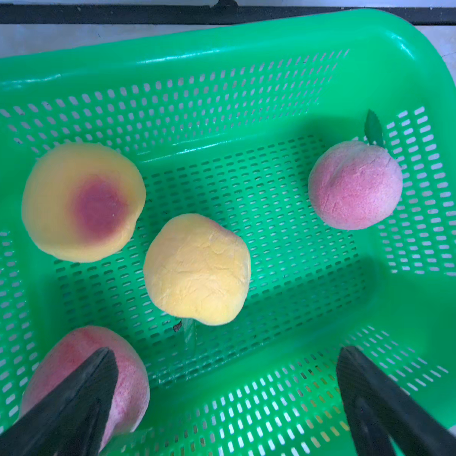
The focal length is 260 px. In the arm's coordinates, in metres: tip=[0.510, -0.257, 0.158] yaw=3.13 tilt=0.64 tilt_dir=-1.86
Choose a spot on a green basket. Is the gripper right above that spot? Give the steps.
Green basket: pixel (211, 43)
Going straight down, the gripper lands at: (201, 320)
Error right in the image ~ -0.002 m
Error up in the image ~ 0.149 m
Image right, in the arm's axes = (cos(yaw), sin(yaw)) = (cos(3.13), sin(3.13)) = (-1.000, 0.012)
Image up, in the arm's axes = (-sin(yaw), cos(yaw)) = (-0.012, -1.000)
Move = error right * image right + error up * image up = -0.002 * (-1.000, 0.012) + 0.149 * (-0.012, -1.000) = (0.000, -0.149) m
New position = tip + move = (0.510, -0.257) + (0.000, -0.149) = (0.510, -0.406) m
Length of the move = sqrt(0.000**2 + (-0.149)**2) = 0.149 m
Lined up (within 0.02 m)? 0.149 >= 0.02, so no
